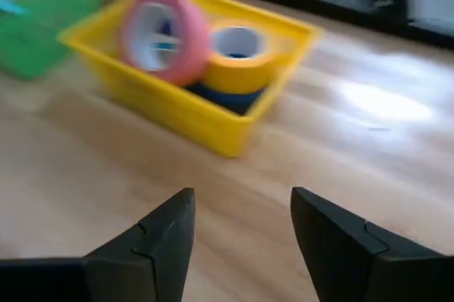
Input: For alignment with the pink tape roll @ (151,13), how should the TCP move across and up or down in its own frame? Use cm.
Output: 6 to the left, 8 up
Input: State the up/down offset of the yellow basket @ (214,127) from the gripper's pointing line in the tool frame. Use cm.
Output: 1 up
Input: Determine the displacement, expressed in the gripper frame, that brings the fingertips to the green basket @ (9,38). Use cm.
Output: 18 to the left, 6 up, 13 forward
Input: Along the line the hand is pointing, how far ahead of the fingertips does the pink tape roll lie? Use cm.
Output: 10
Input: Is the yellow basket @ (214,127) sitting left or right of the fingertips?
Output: left
